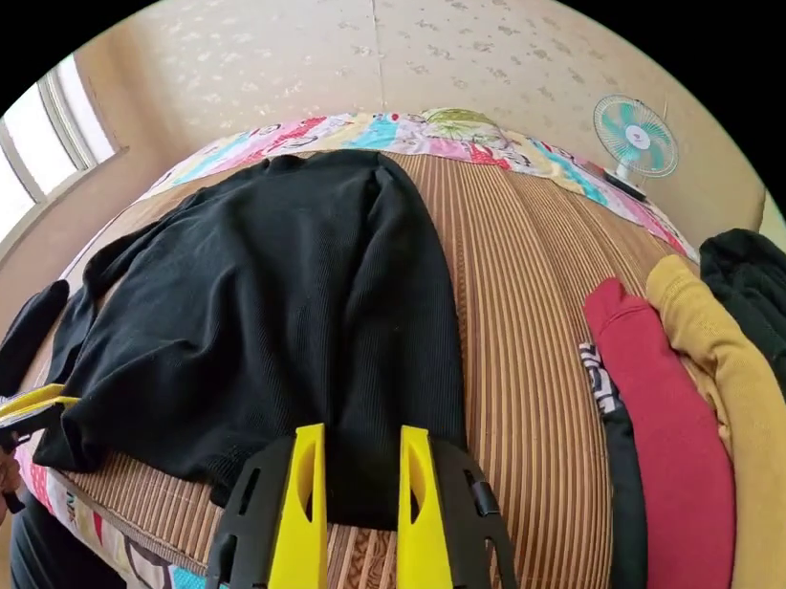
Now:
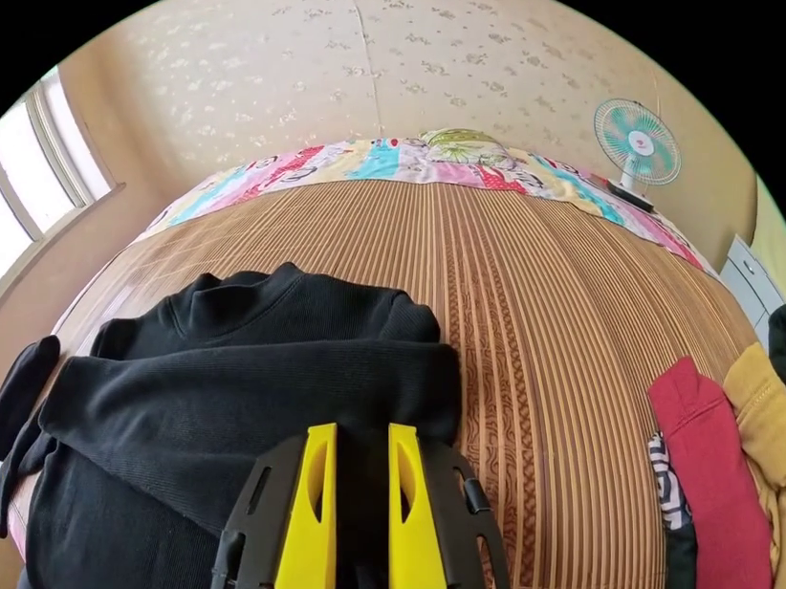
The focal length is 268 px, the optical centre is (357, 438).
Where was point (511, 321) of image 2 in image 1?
[468, 267]
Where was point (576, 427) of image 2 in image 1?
[514, 342]
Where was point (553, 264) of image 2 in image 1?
[518, 229]
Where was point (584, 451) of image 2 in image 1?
[520, 359]
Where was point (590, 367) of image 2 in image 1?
[534, 304]
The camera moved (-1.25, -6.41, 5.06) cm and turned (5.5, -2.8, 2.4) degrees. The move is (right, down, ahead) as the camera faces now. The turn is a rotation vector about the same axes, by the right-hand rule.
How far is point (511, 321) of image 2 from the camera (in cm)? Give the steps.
Match in image 1: (468, 267)
Lens distortion: too large to triangulate
Depth by eye ≈ 20.8 cm
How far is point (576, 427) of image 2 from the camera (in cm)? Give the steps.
Match in image 1: (514, 342)
Lens distortion: too large to triangulate
Depth by eye ≈ 15.9 cm
